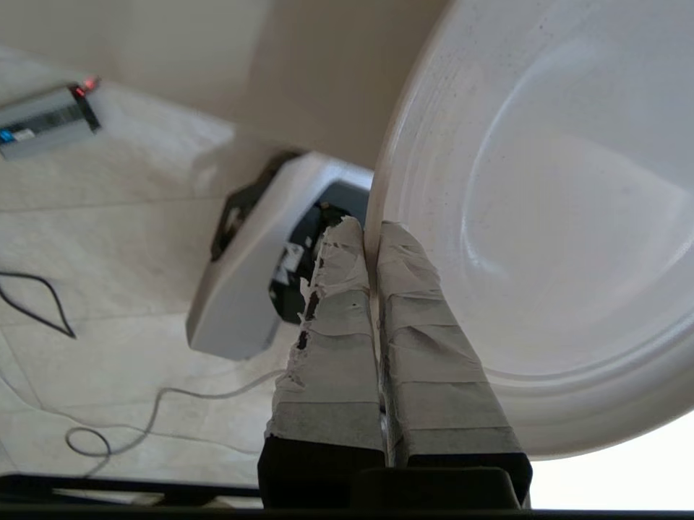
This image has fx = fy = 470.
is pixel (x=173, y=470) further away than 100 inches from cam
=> No
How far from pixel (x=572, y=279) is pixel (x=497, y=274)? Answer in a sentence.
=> A straight line from pixel (x=497, y=274) to pixel (x=572, y=279) would be 1.4 inches long.
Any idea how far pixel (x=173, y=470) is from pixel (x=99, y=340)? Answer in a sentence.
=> Going straight from pixel (x=173, y=470) to pixel (x=99, y=340) covers 23.4 inches.
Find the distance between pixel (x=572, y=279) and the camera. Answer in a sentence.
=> Pixel (x=572, y=279) appears at a camera distance of 7.8 inches.
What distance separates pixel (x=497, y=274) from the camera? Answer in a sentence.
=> The range from the camera to pixel (x=497, y=274) is 7.4 inches.
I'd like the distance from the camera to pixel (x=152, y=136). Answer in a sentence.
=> In this image, the depth of pixel (x=152, y=136) is roughly 40.2 inches.
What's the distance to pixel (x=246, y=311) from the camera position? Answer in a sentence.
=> The estimated depth of pixel (x=246, y=311) from the camera is 39.4 inches.
